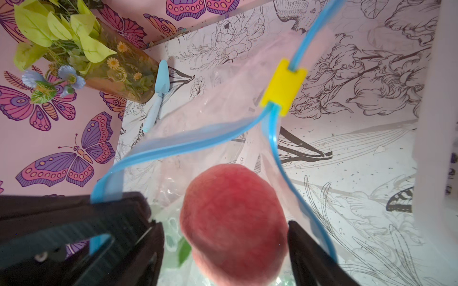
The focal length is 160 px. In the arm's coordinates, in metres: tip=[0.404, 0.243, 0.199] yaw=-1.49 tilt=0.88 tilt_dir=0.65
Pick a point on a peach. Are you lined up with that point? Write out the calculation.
Peach: pixel (232, 222)
Going straight down, the gripper lands at: (226, 232)
Offset right in the picture ≈ 0.011 m
Offset up in the picture ≈ 0.008 m
Picture right, in the arm's axes = (cos(yaw), sin(yaw)) = (cos(-1.49), sin(-1.49)) = (0.081, -0.997)
Picture up, in the arm's axes = (-sin(yaw), cos(yaw)) = (0.997, 0.081)
Move = offset right × picture right + offset up × picture up = 0.011 × (0.081, -0.997) + 0.008 × (0.997, 0.081) = (0.009, -0.010) m
Goal = tip + move = (0.404, 0.243) + (0.009, -0.010) = (0.413, 0.233) m
Length of the move = √(0.009² + (-0.010)²) = 0.013 m
Lined up (within 0.02 m)? 0.013 < 0.02, so yes
